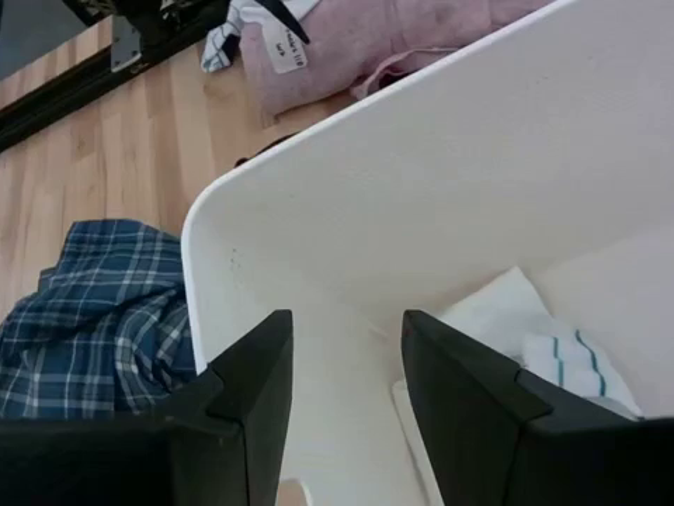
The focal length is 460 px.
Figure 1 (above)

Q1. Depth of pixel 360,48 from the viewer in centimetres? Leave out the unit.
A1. 44.0

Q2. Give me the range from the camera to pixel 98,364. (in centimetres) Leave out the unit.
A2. 33.1

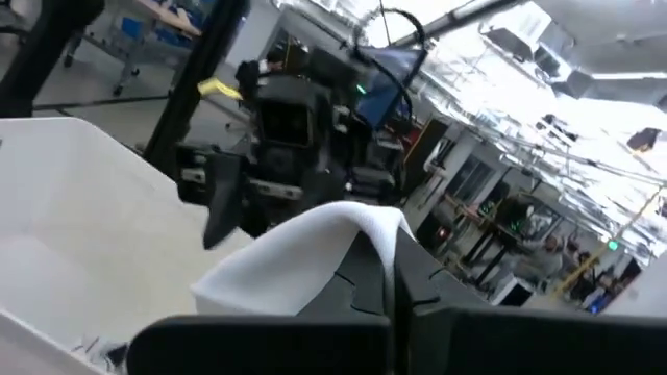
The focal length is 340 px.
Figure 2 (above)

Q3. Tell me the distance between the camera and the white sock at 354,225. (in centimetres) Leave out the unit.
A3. 10.3

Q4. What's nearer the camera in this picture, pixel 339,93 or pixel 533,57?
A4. pixel 339,93

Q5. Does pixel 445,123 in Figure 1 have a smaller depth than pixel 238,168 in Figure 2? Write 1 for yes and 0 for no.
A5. 1

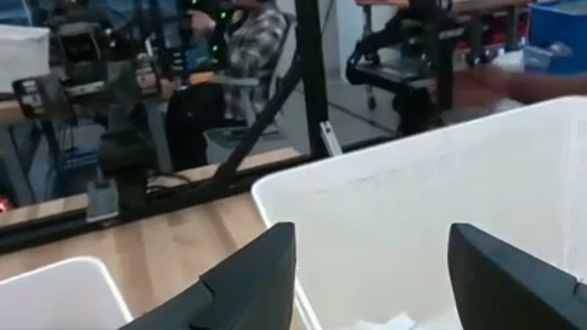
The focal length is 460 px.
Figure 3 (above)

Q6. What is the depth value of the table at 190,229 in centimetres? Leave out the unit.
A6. 79.2

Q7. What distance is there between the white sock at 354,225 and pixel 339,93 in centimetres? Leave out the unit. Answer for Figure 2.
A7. 23.3

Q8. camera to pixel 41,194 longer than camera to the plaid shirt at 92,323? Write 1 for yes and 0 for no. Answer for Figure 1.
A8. 1

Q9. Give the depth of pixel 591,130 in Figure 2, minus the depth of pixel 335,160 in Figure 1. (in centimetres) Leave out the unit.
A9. 408.0

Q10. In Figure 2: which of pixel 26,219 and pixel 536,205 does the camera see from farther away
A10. pixel 536,205

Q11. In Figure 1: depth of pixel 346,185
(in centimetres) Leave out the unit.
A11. 19.3

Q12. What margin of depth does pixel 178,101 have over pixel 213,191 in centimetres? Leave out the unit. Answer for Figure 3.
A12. 163.5

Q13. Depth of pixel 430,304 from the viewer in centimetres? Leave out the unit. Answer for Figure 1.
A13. 32.0

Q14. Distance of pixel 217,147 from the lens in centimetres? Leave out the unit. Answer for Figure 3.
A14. 267.5

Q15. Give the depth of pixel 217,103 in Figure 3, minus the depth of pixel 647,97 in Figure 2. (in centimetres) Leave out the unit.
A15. -83.8

